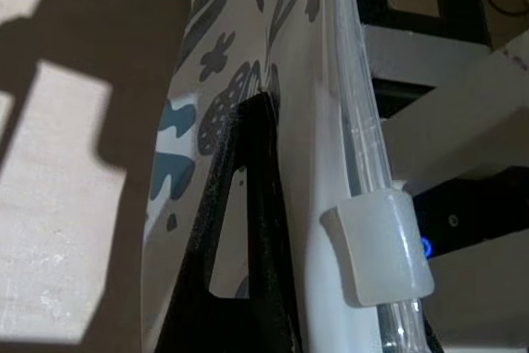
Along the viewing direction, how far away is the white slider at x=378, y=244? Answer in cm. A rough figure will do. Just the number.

7

